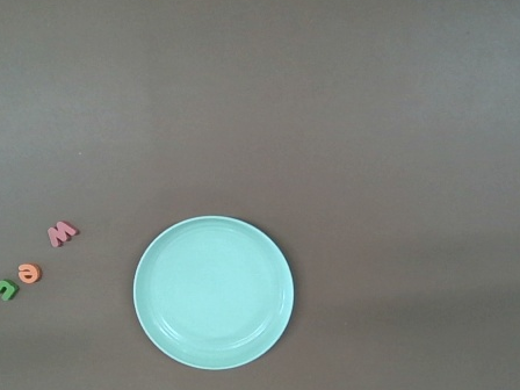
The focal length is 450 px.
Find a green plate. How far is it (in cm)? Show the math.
Pixel: (214, 294)
Endpoints: (134, 293), (294, 293)
Size in pixels = 294 − 134 = 160 px
Actual size ≈ 19.8 cm
Depth = focal length × actual size ÷ size in pixels = 450 × 19.8 ÷ 160 = 55.7 cm
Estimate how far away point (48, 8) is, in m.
0.519
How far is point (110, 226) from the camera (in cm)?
56.7
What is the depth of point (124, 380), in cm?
60.6
